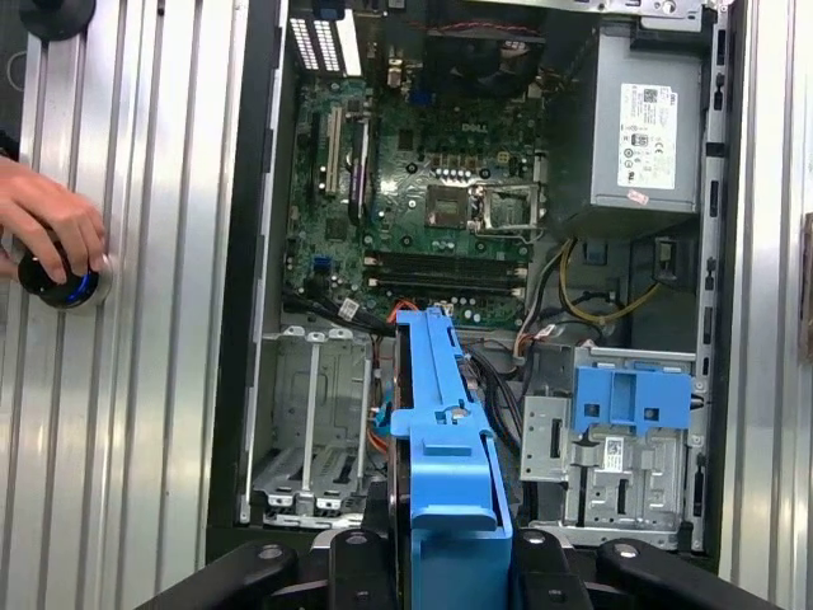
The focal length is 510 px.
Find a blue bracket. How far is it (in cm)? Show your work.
Pixel: (642, 399)
Opposite edges: (574, 398), (690, 402)
Apparent span = √((690 − 574)² + (402 − 398)²) = 116 px
Real span ≈ 8.2 cm
Distance = focal length × real span / apparent span = 510 × 8.2 / 116 = 36.1 cm
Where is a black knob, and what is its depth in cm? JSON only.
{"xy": [69, 295], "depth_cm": 48.9}
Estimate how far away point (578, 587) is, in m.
0.09
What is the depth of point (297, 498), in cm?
36.5
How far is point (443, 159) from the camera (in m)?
0.51
